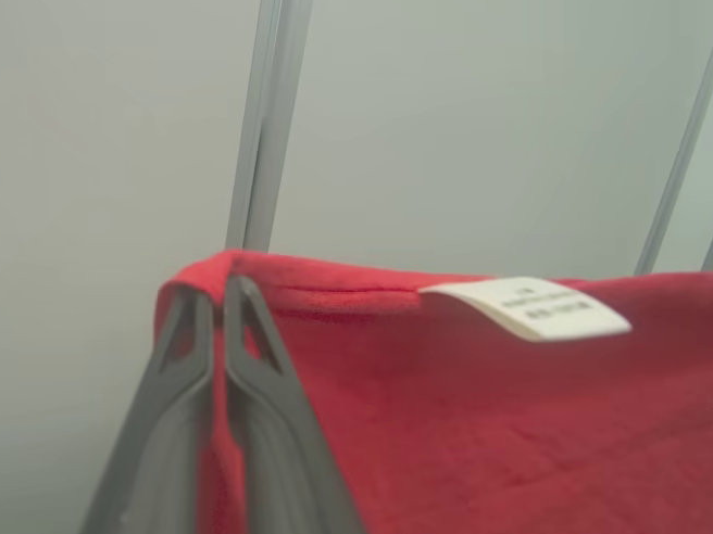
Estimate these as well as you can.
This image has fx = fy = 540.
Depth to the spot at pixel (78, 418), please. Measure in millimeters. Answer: About 651 mm.
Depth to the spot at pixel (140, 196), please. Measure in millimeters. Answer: About 604 mm.
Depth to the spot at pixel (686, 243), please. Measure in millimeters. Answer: About 1428 mm.
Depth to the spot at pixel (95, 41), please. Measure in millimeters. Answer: About 506 mm.
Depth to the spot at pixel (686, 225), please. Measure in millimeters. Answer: About 1401 mm.
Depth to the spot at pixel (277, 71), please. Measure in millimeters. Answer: About 661 mm.
